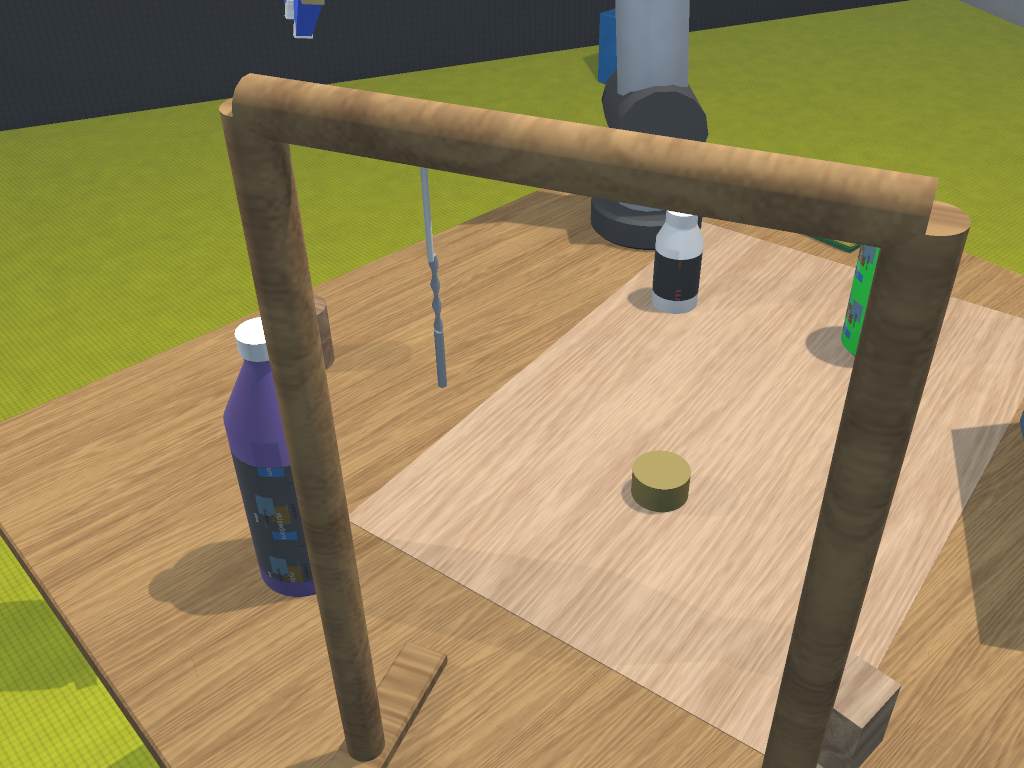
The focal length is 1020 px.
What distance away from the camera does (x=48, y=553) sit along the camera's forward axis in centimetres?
76.6

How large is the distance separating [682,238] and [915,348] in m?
0.661

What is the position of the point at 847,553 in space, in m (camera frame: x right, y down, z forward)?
(0.121, 0.061, 0.368)

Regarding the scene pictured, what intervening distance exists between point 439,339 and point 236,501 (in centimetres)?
45.8

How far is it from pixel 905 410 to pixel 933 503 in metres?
0.510

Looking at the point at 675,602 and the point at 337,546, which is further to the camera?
the point at 675,602

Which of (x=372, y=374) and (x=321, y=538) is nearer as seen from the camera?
(x=321, y=538)

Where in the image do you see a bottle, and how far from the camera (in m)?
(677,264), 0.972 m

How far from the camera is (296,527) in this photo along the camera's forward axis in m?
0.686

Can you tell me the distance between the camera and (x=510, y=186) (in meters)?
3.203

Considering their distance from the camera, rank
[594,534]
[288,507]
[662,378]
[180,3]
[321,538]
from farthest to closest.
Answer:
[180,3] > [662,378] > [594,534] > [288,507] > [321,538]

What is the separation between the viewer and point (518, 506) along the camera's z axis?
0.795 metres

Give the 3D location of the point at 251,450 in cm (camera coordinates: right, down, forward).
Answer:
(-16.5, 4.2, 64.6)

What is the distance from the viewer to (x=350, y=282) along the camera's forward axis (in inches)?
41.96

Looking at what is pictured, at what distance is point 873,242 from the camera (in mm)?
299

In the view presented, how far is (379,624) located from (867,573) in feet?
1.343

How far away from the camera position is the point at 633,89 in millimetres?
1028

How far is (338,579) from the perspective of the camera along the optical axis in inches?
20.22
